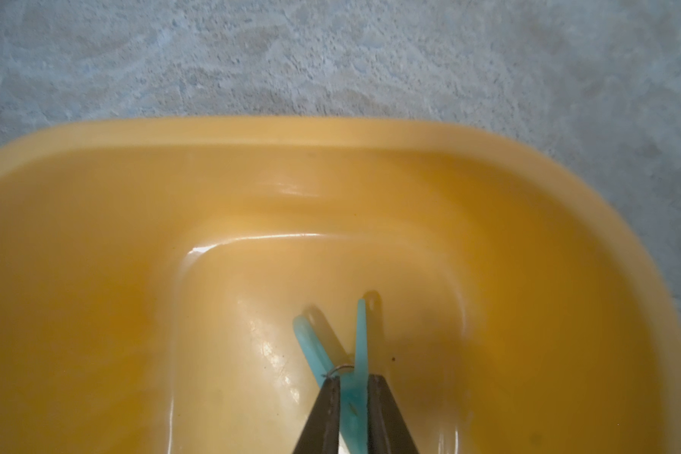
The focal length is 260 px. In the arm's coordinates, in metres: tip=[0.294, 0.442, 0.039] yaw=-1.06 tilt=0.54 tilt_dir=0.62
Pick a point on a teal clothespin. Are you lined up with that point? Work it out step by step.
Teal clothespin: at (360, 336)
Spot straight below the gripper: (357, 375)
Offset right in the picture ≈ 0.002 m
Offset up in the picture ≈ 0.015 m
Picture right, in the arm's axes = (cos(yaw), sin(yaw)) = (cos(-1.06), sin(-1.06)) = (0.489, -0.872)
Picture up, in the arm's axes = (-sin(yaw), cos(yaw)) = (0.872, 0.489)
Move = offset right × picture right + offset up × picture up = 0.002 × (0.489, -0.872) + 0.015 × (0.872, 0.489) = (0.014, 0.006) m
New position = tip + move = (0.294, 0.442) + (0.014, 0.006) = (0.308, 0.448) m
Length of the move = √(0.014² + 0.006²) = 0.015 m
Lined up (within 0.02 m)? 0.015 < 0.02, so yes
